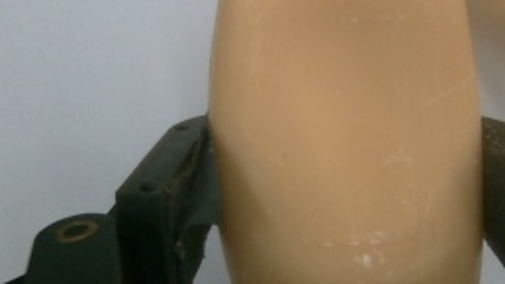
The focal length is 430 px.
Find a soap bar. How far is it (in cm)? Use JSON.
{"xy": [349, 138], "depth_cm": 7.6}
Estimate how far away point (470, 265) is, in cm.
8.2
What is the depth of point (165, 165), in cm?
7.3
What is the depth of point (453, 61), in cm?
8.0
